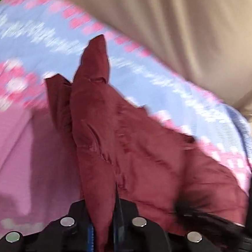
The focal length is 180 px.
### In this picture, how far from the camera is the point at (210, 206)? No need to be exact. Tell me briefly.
The camera sees the point at (210, 206) at a depth of 26 cm.

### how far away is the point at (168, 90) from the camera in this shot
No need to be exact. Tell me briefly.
Relative to the camera, the point at (168, 90) sits at a depth of 53 cm.

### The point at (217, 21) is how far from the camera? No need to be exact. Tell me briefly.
Measured from the camera, the point at (217, 21) is 45 cm away.

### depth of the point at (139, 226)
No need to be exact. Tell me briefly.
From where the picture was taken, the point at (139, 226) is about 7 cm away.

